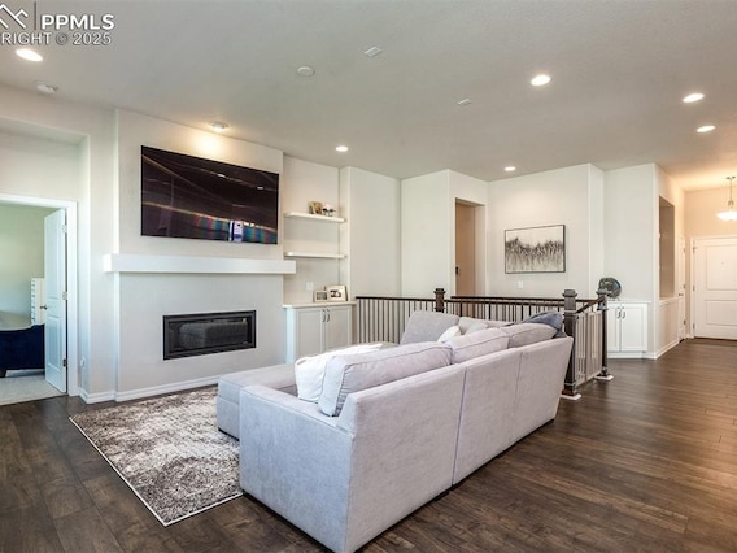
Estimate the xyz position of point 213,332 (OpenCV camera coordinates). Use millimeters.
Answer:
(-1902, 693, 5108)

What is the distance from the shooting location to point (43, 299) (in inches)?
223

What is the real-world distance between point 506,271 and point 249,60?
5.54m

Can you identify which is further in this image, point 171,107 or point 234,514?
point 171,107

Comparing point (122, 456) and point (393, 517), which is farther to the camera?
point (122, 456)

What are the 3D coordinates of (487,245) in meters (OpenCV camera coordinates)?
(2.18, -0.56, 7.64)

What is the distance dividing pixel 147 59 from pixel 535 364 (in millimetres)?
3882

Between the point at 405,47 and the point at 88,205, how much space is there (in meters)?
3.57

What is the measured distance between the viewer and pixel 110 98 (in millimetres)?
4063

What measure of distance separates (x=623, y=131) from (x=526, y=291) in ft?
9.77

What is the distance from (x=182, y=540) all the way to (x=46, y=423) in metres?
2.51

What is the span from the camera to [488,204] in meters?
7.67

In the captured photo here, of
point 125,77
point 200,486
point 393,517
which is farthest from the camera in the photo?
point 125,77

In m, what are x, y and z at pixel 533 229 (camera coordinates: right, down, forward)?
(2.80, -0.80, 7.07)

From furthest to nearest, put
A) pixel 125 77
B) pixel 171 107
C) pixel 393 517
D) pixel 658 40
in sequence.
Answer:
pixel 171 107 → pixel 125 77 → pixel 658 40 → pixel 393 517

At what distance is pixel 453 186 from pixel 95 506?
20.0ft

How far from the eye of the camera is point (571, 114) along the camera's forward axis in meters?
4.50

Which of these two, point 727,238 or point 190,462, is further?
point 727,238

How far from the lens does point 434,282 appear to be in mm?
6949

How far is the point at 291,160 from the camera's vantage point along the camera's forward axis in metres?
6.23

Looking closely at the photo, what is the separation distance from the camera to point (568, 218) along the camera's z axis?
6689 millimetres

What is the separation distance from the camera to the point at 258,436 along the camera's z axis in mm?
2233

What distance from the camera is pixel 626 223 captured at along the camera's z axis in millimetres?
6754
